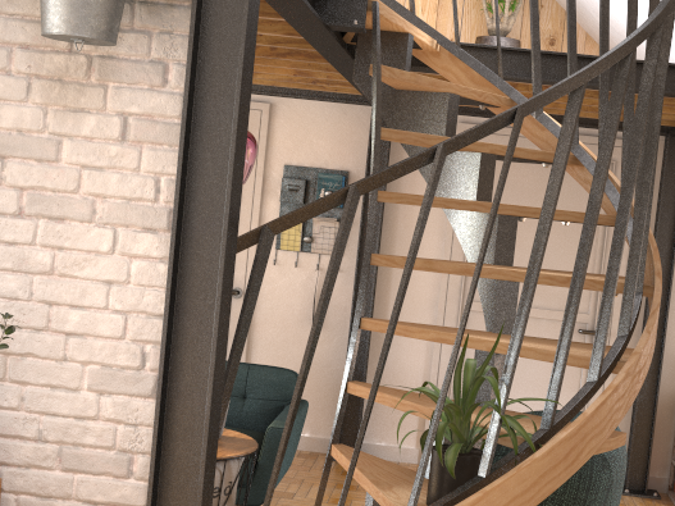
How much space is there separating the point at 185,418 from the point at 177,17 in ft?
3.29

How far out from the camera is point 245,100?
9.28ft

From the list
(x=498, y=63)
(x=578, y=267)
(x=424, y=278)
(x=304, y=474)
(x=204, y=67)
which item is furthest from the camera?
(x=424, y=278)

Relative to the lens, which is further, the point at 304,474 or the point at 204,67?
the point at 304,474

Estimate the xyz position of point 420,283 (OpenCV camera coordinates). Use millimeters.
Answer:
(558, 206, 7563)

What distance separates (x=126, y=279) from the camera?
2.92 metres

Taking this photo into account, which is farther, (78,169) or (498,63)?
(498,63)

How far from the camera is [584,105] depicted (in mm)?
6498

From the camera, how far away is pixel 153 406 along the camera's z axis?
2.92 m

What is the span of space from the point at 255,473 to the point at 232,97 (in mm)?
3206

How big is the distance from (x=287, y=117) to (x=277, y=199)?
0.55 m

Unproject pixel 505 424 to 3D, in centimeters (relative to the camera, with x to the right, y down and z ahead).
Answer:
(48, 49, 324)

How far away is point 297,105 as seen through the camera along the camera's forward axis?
25.0 ft

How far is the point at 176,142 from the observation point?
2.88 metres

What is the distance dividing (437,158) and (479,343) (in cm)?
97

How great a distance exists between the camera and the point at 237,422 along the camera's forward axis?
6221mm

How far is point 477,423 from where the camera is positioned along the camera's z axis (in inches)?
137

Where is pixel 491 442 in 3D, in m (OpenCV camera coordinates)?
(0.43, 0.53, 3.17)

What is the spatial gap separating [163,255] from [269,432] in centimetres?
288

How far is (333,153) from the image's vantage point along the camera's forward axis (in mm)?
7596

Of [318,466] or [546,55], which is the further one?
[318,466]

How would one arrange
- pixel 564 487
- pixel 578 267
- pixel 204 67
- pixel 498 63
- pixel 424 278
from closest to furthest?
pixel 204 67, pixel 578 267, pixel 564 487, pixel 498 63, pixel 424 278

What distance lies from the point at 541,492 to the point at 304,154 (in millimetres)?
4698
